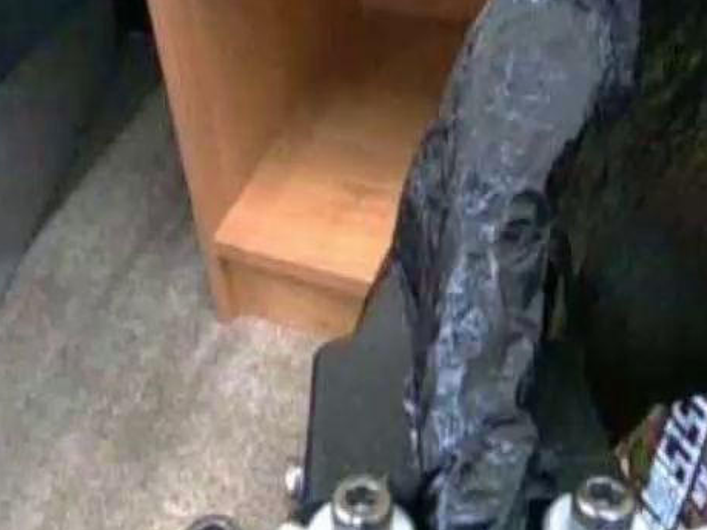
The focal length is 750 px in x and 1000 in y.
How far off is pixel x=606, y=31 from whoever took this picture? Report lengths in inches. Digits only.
4.2
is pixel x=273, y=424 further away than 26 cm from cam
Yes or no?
Yes
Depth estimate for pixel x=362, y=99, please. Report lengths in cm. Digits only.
68.7
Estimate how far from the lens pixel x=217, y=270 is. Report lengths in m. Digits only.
0.609
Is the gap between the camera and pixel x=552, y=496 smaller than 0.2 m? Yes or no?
Yes
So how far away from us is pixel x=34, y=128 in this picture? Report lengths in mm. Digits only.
713
